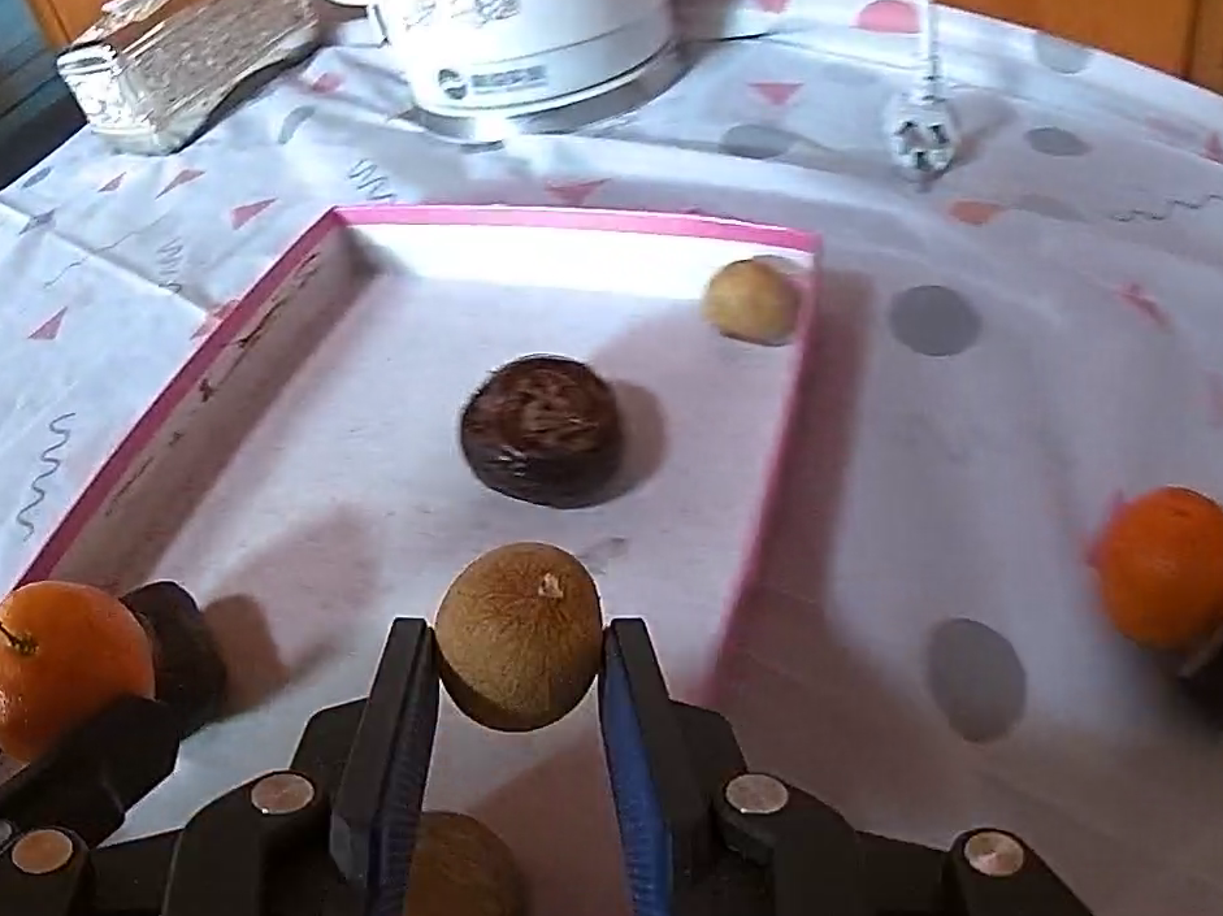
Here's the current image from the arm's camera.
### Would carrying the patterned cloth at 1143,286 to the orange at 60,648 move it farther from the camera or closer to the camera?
Closer

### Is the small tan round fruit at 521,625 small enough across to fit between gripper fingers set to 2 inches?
Yes

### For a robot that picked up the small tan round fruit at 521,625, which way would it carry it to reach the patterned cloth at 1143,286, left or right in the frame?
Right

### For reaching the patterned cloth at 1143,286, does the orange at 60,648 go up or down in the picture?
Up

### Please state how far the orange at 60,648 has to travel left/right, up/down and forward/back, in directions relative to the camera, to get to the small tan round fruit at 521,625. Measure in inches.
Right 3.4 inches; up 0.5 inches; back 0.7 inches

